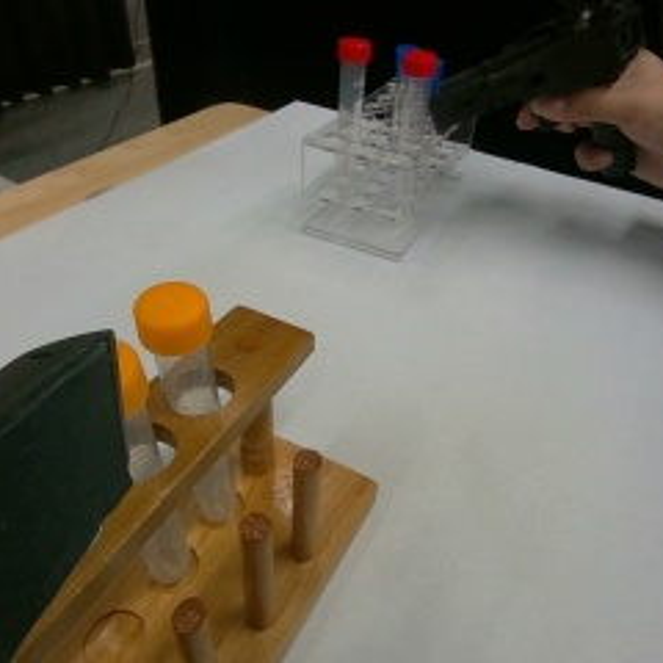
Width across the orange cap at (172,310), please.
0.020 m

How far is the wooden tube rack at (111,620) from me, looking through this camera?
0.209 m

i need the depth for the orange cap at (172,310)
0.167 m

